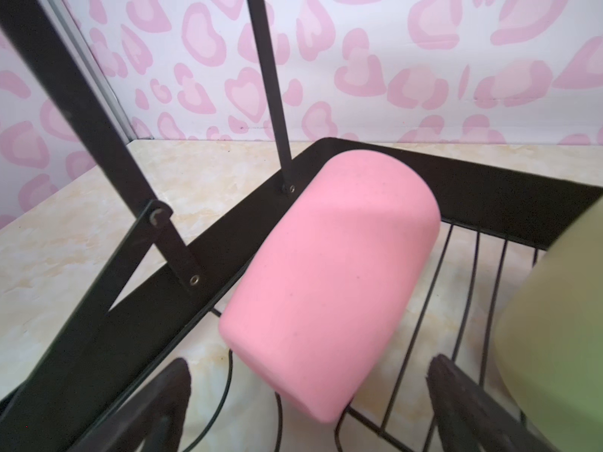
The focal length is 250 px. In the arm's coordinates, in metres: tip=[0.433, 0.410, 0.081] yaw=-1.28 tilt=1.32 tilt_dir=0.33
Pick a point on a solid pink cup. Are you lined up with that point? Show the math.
Solid pink cup: pixel (315, 309)
Spot straight below the gripper: (323, 424)
Gap right in the picture: about 0.006 m (measured in the arm's xy plane; from this camera angle, the point appears left of the landing spot)
Gap up in the picture: about 0.016 m
Picture right, in the arm's axes = (cos(yaw), sin(yaw)) = (cos(-1.28), sin(-1.28)) = (0.287, -0.958)
Picture up, in the arm's axes = (-sin(yaw), cos(yaw)) = (0.958, 0.287)
Move = gap right * picture right + gap up * picture up = 0.006 * (0.287, -0.958) + 0.016 * (0.958, 0.287) = (0.017, -0.001) m
Goal = tip + move = (0.433, 0.410) + (0.017, -0.001) = (0.450, 0.409) m
Distance to move = sqrt(0.017^2 + (-0.001)^2) = 0.017 m
Lined up (within 0.02 m)? 0.017 < 0.02, so yes
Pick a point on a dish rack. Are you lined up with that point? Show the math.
Dish rack: pixel (109, 345)
Spot straight below the gripper: (323, 424)
Gap right in the picture: about -0.094 m
Gap up in the picture: about 0.019 m
Picture right, in the arm's axes = (cos(yaw), sin(yaw)) = (cos(-1.28), sin(-1.28)) = (0.287, -0.958)
Picture up, in the arm's axes = (-sin(yaw), cos(yaw)) = (0.958, 0.287)
Move = gap right * picture right + gap up * picture up = -0.094 * (0.287, -0.958) + 0.019 * (0.958, 0.287) = (-0.009, 0.096) m
Goal = tip + move = (0.433, 0.410) + (-0.009, 0.096) = (0.424, 0.506) m
Distance to move = sqrt((-0.009)^2 + 0.096^2) = 0.096 m
Lined up (within 0.02 m)? 0.096 >= 0.02, so no
